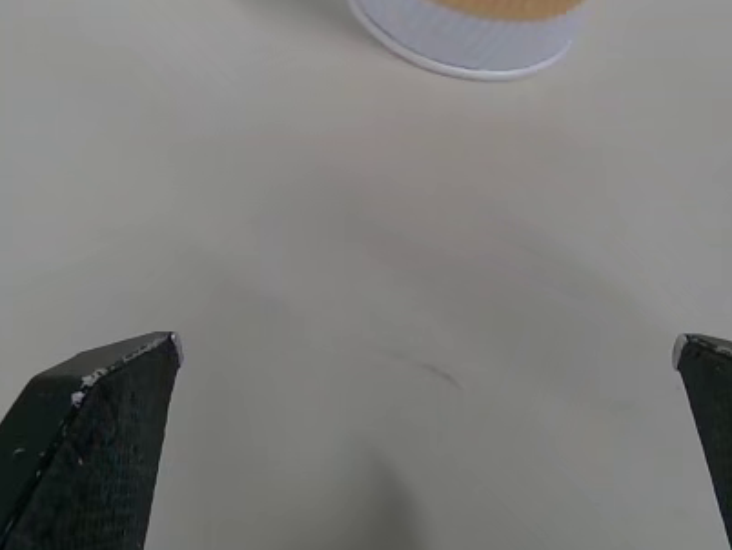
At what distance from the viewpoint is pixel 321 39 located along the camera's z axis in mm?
230

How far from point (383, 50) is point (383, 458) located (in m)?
0.136

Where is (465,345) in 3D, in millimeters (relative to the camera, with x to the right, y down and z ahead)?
(23, 16, 169)

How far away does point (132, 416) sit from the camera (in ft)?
0.275

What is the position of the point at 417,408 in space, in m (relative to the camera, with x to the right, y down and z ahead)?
(0.011, 0.029, 0.157)

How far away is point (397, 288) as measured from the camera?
0.177m

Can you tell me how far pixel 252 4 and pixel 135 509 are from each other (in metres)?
0.187

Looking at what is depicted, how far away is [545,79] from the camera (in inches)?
9.39

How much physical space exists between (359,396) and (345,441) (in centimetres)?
1.2

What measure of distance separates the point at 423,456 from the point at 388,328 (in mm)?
32

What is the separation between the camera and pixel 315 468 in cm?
14.4

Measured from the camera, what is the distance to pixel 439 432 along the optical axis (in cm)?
15.4

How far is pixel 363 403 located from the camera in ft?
0.510

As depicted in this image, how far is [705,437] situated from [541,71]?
0.171m

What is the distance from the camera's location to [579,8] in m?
0.220

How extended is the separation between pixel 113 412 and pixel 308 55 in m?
0.168

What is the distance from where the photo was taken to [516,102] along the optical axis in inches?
9.07

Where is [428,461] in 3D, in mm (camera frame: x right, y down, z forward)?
(13, 39, 150)
